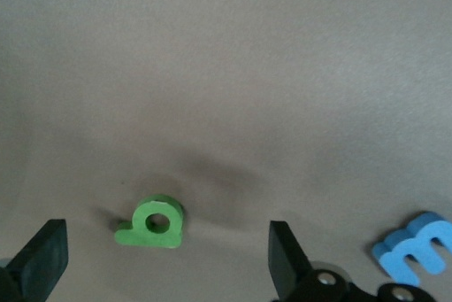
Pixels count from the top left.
required end effector move to reach the green letter near <152, 224> (cm; count right and down and forward as positive): (-0.8, -0.6, +0.6)
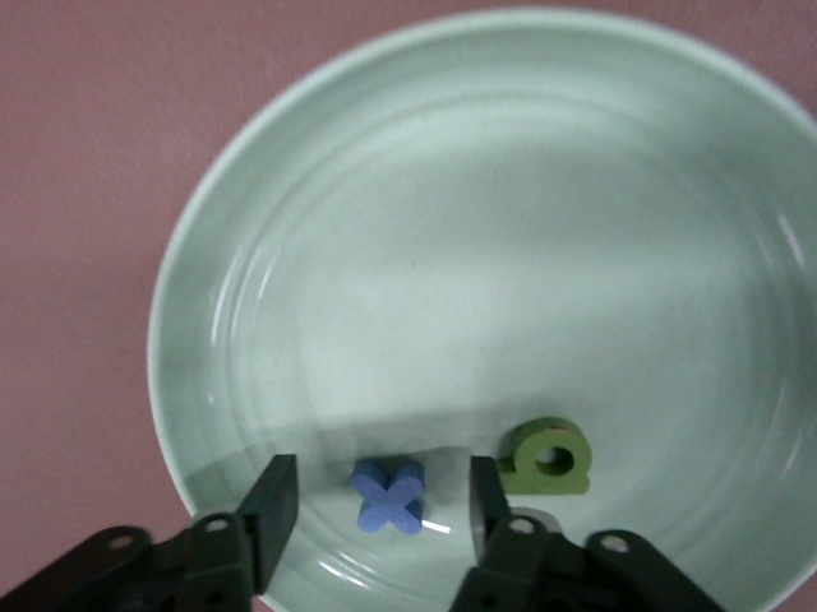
required end effector move to reach the round bowl near <511, 293> (cm; count right and down and forward as positive): (+4.0, -6.9, -1.1)
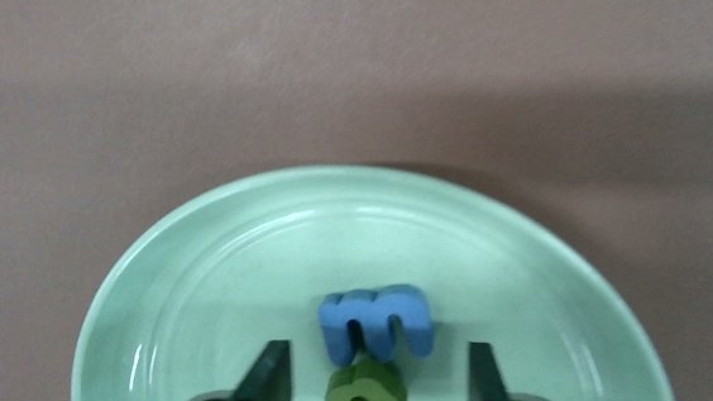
required end effector move to reach the green lowercase letter near <368, 391> (cm; use signs: + is right and down and forward): (-0.3, +0.2, -0.1)
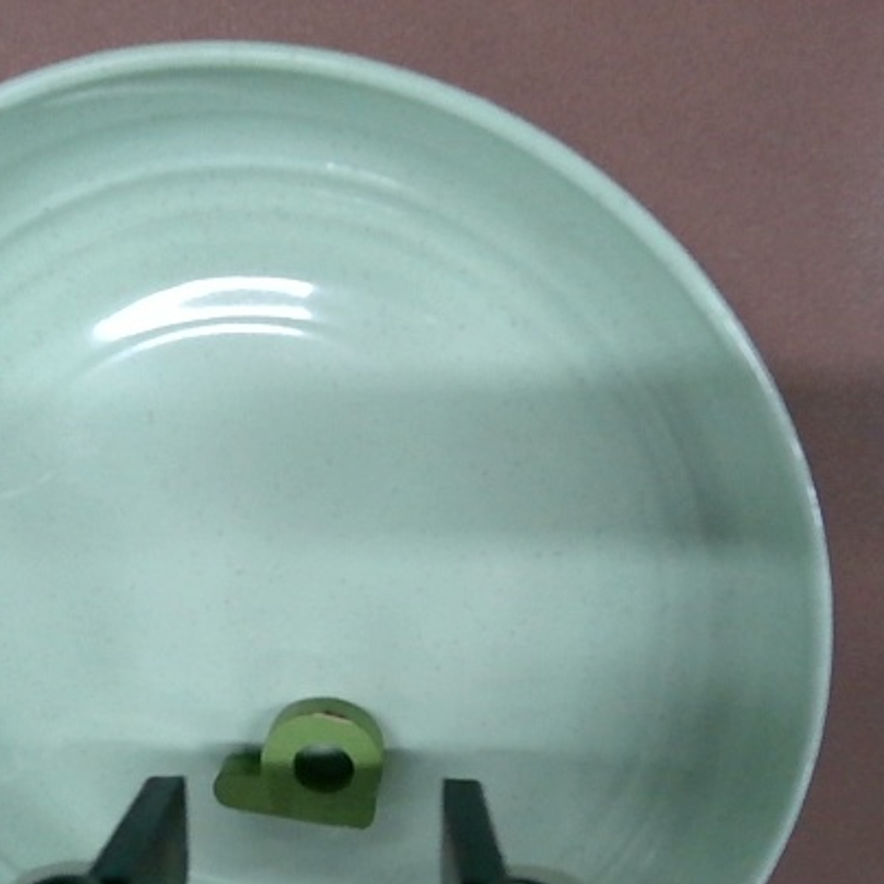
required end effector move to reach the green plate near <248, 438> (cm; positive means right and down and forward): (-1.1, -8.0, +0.0)
